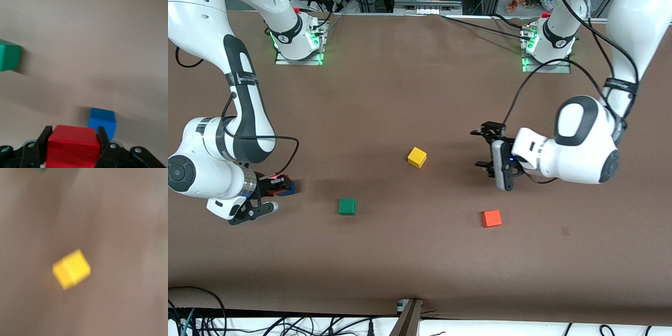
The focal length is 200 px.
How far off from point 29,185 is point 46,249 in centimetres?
15.8

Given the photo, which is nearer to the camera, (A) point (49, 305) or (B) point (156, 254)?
(A) point (49, 305)

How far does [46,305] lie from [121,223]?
1.159 feet

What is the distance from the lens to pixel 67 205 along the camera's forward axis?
52.6cm

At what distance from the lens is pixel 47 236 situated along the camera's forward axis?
0.461 m

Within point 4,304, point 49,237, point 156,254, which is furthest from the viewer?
point 156,254

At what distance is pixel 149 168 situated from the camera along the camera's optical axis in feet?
2.868

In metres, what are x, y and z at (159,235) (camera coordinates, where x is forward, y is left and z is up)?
(0.731, -0.282, 0.061)

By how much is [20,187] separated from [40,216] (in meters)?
0.074

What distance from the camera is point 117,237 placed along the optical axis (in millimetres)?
590

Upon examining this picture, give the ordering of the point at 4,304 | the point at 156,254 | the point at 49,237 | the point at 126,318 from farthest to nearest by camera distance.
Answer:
the point at 156,254 → the point at 126,318 → the point at 49,237 → the point at 4,304

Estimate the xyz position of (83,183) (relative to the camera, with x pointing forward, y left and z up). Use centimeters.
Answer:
(59.0, 0.0, 19.2)

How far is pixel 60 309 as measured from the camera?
413 mm

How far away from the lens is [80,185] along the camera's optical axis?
22.87 inches

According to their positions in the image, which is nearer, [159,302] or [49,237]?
[49,237]

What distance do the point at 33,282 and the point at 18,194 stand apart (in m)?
0.194

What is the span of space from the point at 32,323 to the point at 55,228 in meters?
0.214

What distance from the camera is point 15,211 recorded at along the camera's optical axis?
0.440 meters

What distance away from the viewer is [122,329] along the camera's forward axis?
0.480 m

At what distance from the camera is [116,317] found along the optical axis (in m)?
0.483

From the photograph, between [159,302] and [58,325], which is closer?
[58,325]

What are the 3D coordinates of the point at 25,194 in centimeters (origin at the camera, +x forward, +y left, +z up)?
(46.9, 12.6, 12.5)

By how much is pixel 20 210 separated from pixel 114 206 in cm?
30.0
